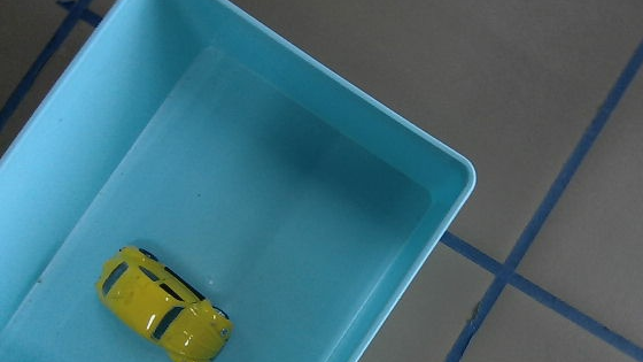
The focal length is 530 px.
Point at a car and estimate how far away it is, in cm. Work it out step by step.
Location: (141, 290)
Edges: (106, 262), (218, 353)
Span in pixels = √((218 − 106)² + (353 − 262)²) = 144 px
Real span ≈ 10.8 cm
Depth = focal length × real span / span in pixels = 530 × 10.8 / 144 = 39.8 cm
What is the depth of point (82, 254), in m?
0.416
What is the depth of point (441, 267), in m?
0.418
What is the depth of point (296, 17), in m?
0.434
